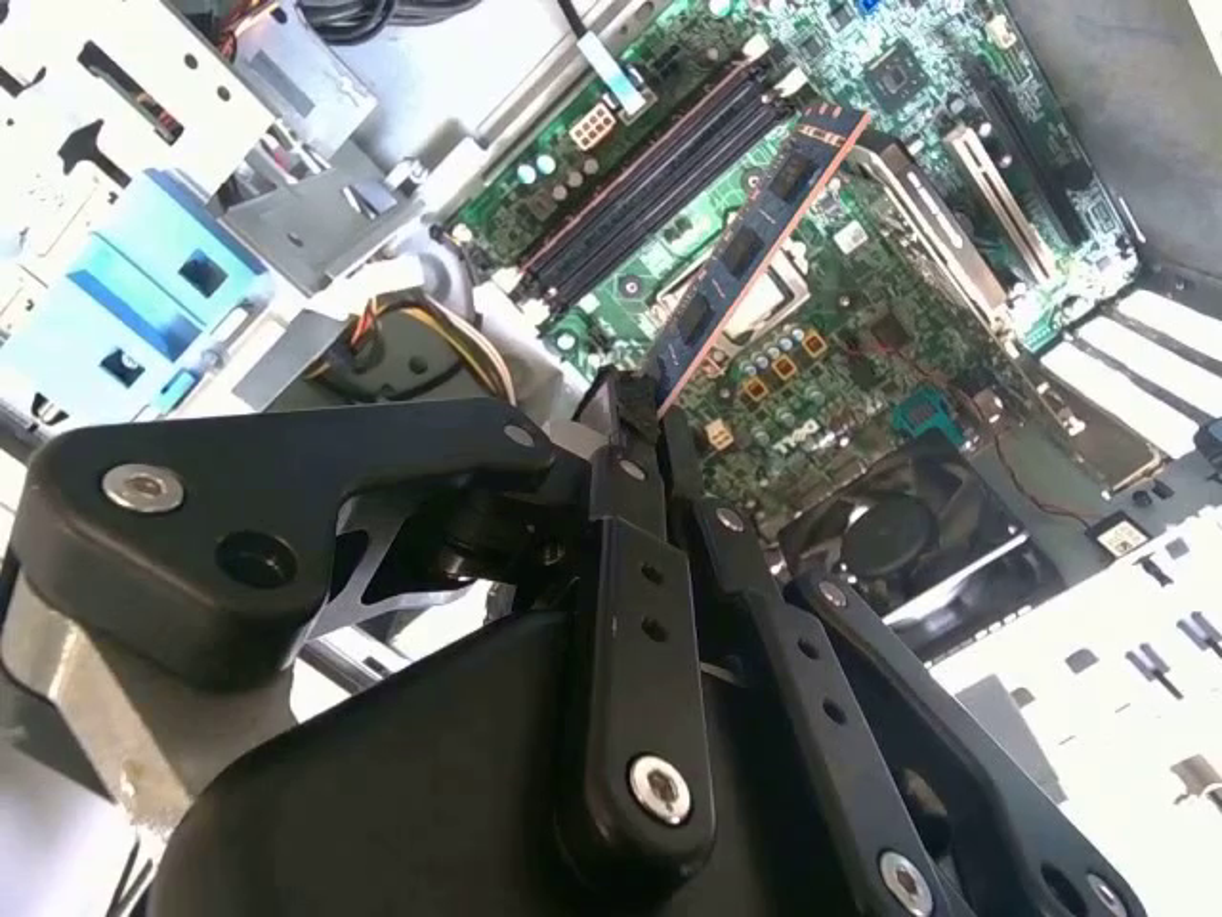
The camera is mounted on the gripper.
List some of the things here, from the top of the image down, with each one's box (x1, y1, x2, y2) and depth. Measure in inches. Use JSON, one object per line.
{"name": "green motherboard", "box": [454, 0, 1138, 539], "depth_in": 15.2}
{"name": "black cable", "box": [311, 359, 466, 405], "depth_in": 15.9}
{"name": "black cooling fan", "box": [781, 432, 1060, 648], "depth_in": 12.2}

